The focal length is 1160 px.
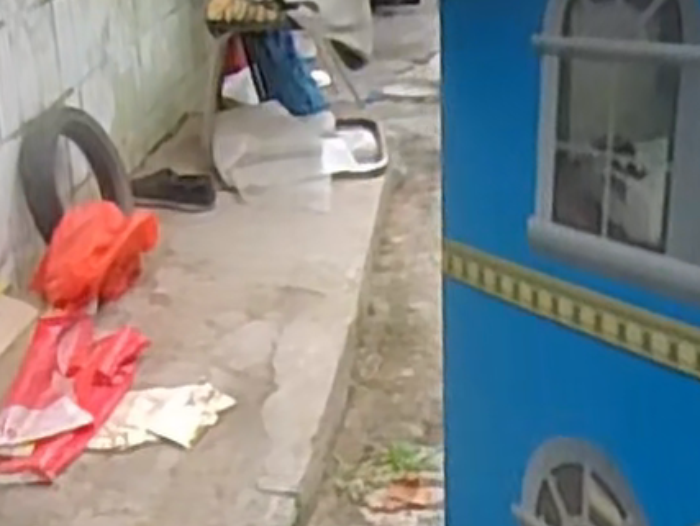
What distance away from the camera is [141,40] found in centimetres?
248.4

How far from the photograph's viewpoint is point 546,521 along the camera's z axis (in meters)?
0.358

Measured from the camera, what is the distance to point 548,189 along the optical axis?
33.5cm

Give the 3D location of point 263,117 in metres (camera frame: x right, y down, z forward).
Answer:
(-0.199, -0.330, 2.635)

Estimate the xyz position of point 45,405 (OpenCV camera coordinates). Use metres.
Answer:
(-0.445, 0.208, 1.659)

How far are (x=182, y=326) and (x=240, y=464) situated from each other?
39.4cm

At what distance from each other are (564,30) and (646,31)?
2.9cm

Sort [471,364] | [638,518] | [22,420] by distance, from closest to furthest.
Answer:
1. [638,518]
2. [471,364]
3. [22,420]

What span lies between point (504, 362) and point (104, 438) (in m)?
1.351

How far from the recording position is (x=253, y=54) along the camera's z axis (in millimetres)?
2784

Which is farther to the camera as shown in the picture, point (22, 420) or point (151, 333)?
point (151, 333)

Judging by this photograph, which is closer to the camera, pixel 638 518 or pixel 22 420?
pixel 638 518

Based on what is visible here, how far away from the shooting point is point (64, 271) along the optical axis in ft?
6.166

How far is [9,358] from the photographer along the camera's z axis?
1742 millimetres

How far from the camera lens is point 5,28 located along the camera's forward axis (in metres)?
1.845

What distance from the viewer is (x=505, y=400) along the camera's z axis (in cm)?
36.8

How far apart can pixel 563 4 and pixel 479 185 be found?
0.213 feet

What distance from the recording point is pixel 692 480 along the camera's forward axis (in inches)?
11.92

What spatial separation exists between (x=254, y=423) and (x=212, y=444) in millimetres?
80

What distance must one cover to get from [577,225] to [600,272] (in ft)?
0.049

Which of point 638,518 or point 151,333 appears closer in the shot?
point 638,518

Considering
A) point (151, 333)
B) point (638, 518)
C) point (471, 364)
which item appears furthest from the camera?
point (151, 333)

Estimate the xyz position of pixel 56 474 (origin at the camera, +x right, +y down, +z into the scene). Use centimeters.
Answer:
(-40.2, 29.0, 155.6)
